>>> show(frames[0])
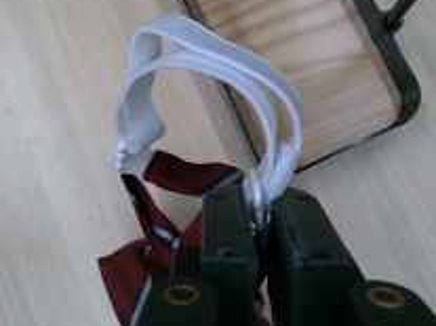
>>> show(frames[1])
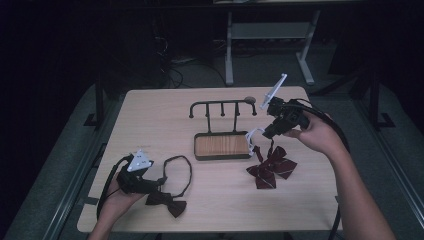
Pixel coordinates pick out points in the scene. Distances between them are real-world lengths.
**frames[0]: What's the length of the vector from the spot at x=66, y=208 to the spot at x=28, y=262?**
They're about 3.9 cm apart.

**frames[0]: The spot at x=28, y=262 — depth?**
About 27.3 cm.

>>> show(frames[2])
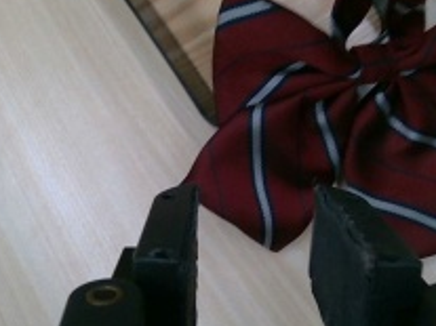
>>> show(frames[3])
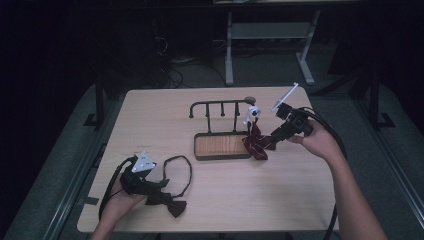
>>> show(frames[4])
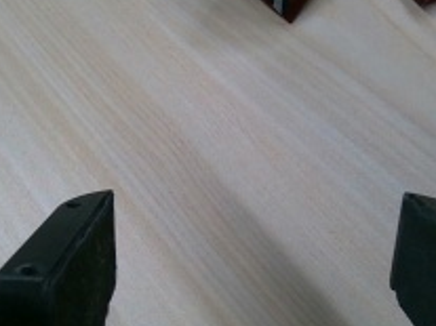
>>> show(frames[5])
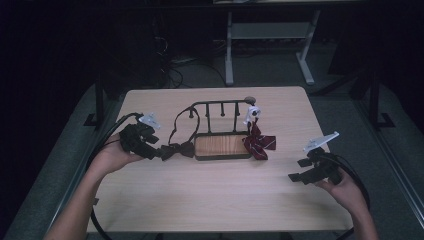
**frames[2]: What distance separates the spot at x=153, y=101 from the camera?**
About 24.1 cm.

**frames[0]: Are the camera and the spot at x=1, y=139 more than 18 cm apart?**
yes

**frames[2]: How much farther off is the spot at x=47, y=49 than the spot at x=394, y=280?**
Around 18.4 cm, I think.

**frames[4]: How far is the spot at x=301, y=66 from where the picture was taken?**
I'd estimate 17.4 cm.

